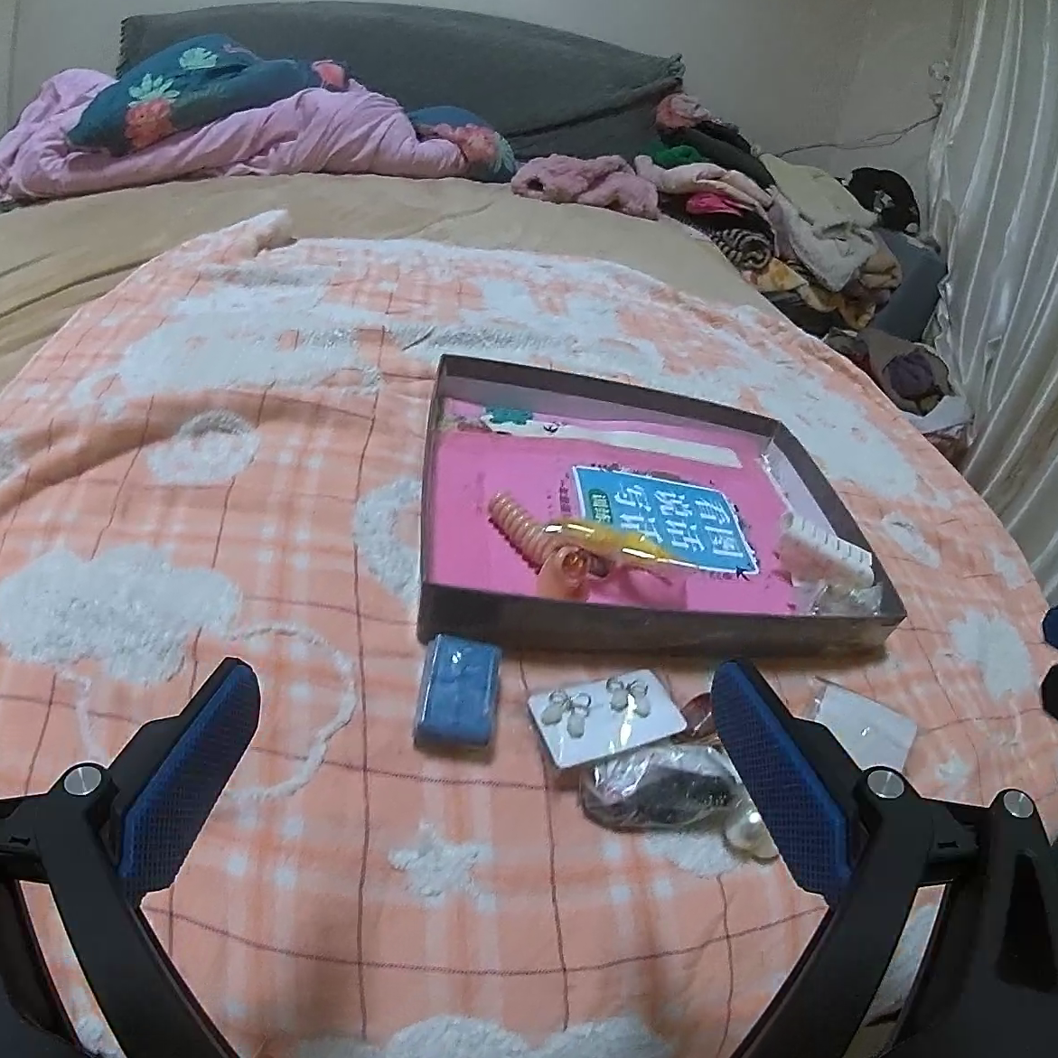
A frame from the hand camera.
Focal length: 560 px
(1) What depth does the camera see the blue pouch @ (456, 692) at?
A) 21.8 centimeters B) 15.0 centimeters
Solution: A) 21.8 centimeters
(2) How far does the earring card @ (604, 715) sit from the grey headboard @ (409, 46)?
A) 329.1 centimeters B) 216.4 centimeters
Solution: B) 216.4 centimeters
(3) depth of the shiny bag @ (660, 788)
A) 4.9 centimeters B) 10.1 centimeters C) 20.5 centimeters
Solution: C) 20.5 centimeters
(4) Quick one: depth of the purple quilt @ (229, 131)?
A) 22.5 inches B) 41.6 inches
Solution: B) 41.6 inches
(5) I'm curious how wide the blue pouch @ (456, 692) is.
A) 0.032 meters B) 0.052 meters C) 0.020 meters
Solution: A) 0.032 meters
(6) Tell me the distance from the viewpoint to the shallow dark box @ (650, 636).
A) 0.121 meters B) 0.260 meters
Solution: B) 0.260 meters
